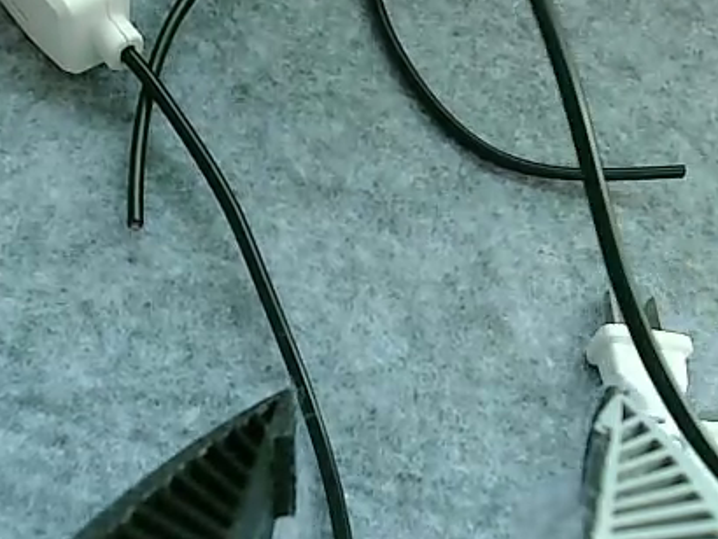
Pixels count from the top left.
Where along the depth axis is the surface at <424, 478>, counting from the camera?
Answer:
I'd say 7.1 inches.
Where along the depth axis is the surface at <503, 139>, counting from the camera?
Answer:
I'd say 8.8 inches.
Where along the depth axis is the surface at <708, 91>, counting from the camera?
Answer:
I'd say 10.1 inches.
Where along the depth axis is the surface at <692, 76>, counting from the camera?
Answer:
I'd say 10.1 inches.
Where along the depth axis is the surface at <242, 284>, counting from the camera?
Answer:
I'd say 7.3 inches.
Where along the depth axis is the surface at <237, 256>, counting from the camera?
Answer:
I'd say 7.4 inches.
